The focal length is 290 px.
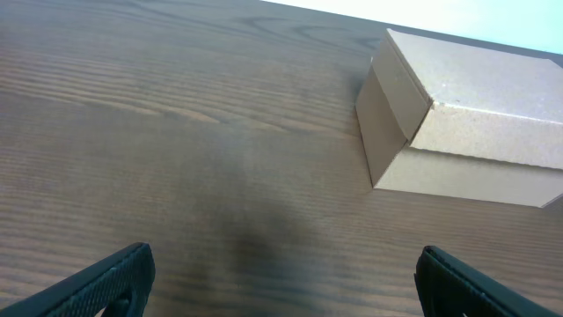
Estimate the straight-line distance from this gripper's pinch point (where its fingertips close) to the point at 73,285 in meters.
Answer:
0.06

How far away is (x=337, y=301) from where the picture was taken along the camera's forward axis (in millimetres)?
207

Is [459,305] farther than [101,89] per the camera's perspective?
No

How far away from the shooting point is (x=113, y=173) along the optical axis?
247 millimetres

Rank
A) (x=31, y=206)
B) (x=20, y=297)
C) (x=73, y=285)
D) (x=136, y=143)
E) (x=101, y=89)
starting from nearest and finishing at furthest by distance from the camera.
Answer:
(x=73, y=285) < (x=20, y=297) < (x=31, y=206) < (x=136, y=143) < (x=101, y=89)

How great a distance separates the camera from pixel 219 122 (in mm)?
308

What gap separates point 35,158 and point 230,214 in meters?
0.18

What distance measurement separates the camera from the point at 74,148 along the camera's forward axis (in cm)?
25.7

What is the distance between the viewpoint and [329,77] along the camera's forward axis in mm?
400

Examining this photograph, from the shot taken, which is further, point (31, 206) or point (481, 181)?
point (481, 181)

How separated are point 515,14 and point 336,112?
19.53 inches

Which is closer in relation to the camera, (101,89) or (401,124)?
(401,124)

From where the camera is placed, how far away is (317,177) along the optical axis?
0.919 ft

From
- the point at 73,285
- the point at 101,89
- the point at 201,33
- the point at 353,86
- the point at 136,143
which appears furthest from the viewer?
the point at 201,33

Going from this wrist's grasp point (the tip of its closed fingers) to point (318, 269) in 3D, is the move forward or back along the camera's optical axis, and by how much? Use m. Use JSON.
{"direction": "forward", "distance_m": 0.125}

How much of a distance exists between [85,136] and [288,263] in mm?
221

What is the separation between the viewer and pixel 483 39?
594mm

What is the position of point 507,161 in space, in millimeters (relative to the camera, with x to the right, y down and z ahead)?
(186, 2, 235)

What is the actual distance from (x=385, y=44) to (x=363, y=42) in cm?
22.7

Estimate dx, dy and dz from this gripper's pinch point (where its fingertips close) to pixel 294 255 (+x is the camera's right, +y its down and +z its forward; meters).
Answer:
(0.009, 0.042, 0.130)

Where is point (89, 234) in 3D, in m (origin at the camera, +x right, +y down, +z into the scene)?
(-0.145, 0.056, 0.210)

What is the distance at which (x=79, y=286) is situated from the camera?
0.07 m

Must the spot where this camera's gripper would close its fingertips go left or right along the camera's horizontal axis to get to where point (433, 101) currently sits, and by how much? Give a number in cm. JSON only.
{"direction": "right", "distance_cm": 10.6}

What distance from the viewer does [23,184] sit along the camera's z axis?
22.7 centimetres

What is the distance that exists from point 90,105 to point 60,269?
17.4cm

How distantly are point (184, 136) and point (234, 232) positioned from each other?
4.59 inches

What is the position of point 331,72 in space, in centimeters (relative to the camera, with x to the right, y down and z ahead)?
(6.8, -12.4, 41.0)
